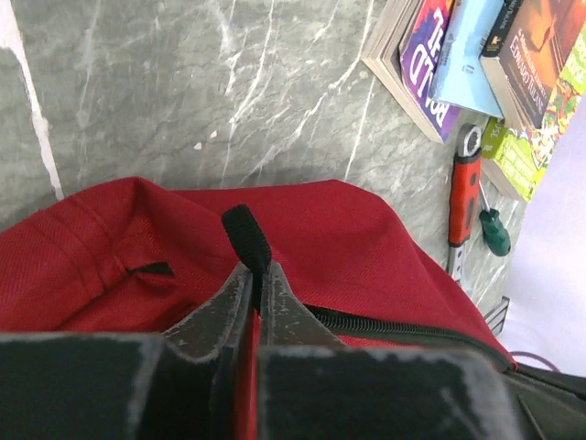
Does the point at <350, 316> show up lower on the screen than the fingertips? Yes.
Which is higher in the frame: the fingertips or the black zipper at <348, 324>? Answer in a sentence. In the frame, the fingertips appear higher than the black zipper at <348, 324>.
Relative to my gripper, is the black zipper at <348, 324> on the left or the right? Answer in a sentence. With respect to the fingers, the black zipper at <348, 324> is located on the right.
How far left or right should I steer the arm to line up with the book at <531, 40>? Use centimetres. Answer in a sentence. Taken left-right from the claw, the book at <531, 40> is located 21.1 centimetres to the right.
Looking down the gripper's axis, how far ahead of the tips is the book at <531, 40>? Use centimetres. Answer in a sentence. Measured along the approach axis, the fingertips are short of the book at <531, 40> by 23.8 centimetres.
